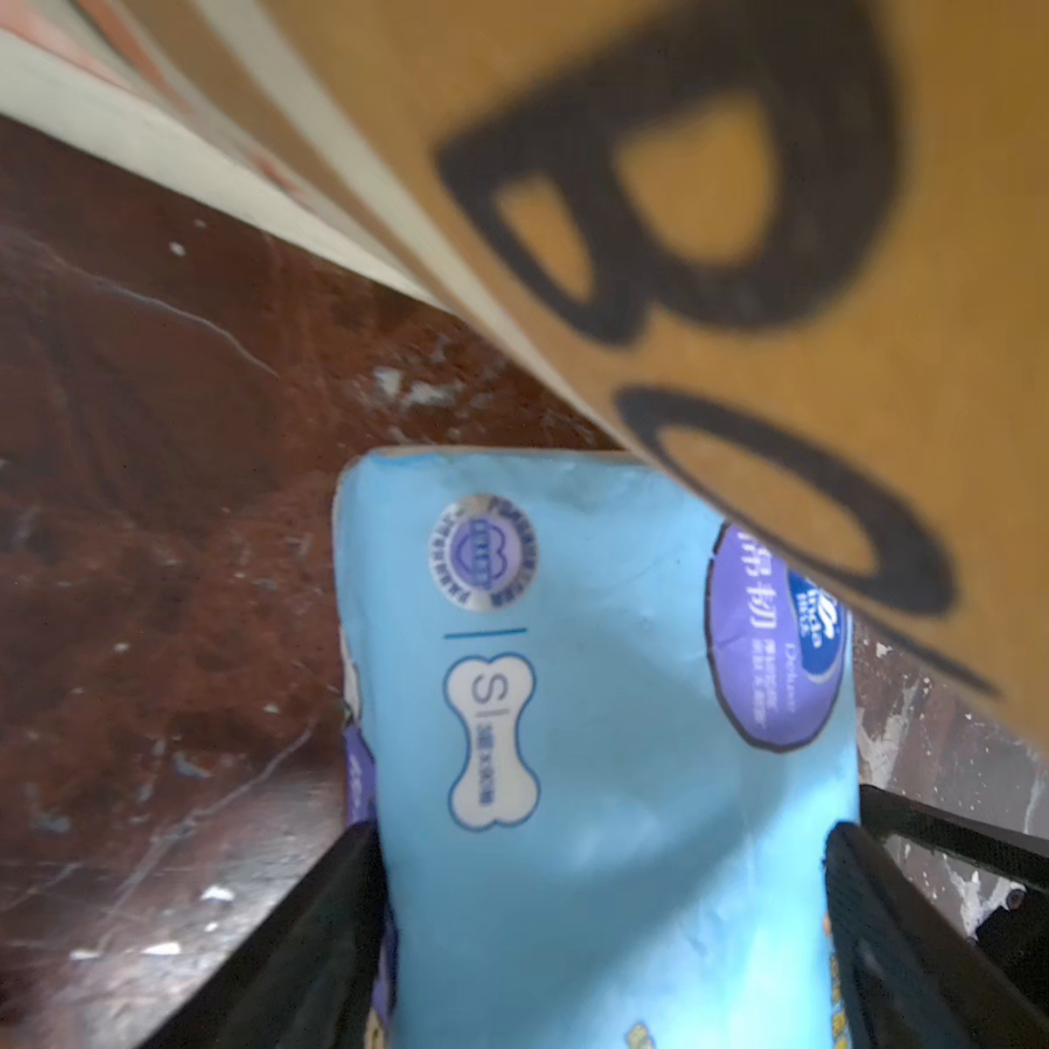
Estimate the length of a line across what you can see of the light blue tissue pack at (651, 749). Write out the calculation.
True size ≈ 8.8 cm
Edge pixels: (349, 749), (854, 749)
Apparent size = 854 - 349 = 505 px
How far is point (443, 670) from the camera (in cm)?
8.5
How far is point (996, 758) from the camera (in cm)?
26.2
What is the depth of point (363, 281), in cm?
12.7
